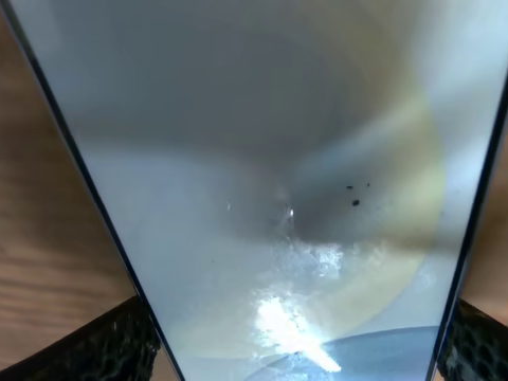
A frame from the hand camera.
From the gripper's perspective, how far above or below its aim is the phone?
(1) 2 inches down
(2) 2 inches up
2
